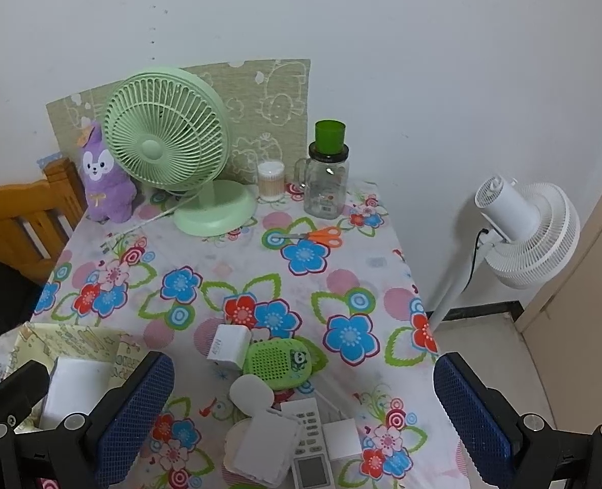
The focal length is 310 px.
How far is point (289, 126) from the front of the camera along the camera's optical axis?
63.0 cm

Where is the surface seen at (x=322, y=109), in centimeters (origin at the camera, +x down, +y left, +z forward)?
(-28.1, -4.3, 60.7)

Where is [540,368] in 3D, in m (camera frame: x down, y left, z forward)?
(0.542, -1.092, 1.031)

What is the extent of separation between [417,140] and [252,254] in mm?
455

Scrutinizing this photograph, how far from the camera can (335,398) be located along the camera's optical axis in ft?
1.190

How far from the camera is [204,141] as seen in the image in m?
0.411

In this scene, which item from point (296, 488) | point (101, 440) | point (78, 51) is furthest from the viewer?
point (78, 51)

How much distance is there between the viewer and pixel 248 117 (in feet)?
1.986

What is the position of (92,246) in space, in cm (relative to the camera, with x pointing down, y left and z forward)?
(-0.4, 44.3, 56.2)

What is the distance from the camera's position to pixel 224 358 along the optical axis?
0.371 metres

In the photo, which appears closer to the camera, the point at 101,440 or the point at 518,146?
the point at 101,440

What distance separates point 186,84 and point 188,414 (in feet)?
1.405

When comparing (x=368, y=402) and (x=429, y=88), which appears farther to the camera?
(x=429, y=88)

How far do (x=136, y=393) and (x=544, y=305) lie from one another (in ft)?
4.869

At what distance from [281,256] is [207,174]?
0.188 metres

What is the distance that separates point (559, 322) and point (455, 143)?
3.092ft

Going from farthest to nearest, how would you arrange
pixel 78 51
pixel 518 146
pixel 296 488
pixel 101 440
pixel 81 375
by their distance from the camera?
1. pixel 518 146
2. pixel 78 51
3. pixel 81 375
4. pixel 296 488
5. pixel 101 440

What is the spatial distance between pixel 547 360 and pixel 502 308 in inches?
13.87

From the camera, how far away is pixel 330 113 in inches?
24.21

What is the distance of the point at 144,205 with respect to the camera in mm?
658

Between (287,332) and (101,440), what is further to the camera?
(287,332)

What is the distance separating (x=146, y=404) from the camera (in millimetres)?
84

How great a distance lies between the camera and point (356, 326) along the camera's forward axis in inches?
17.44
